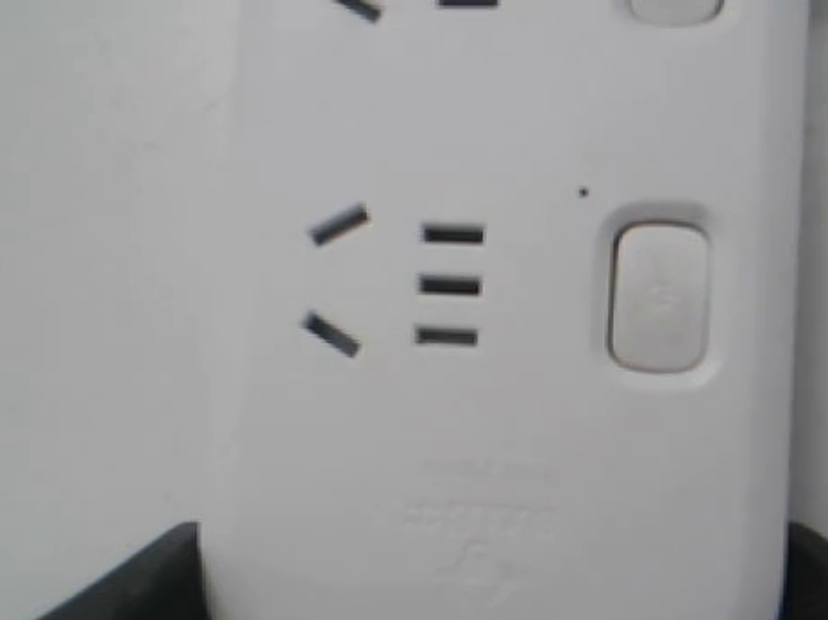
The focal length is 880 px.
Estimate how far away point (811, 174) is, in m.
0.129
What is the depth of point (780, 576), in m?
0.101
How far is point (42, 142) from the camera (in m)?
0.140
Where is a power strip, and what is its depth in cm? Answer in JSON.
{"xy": [498, 495], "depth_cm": 10.2}
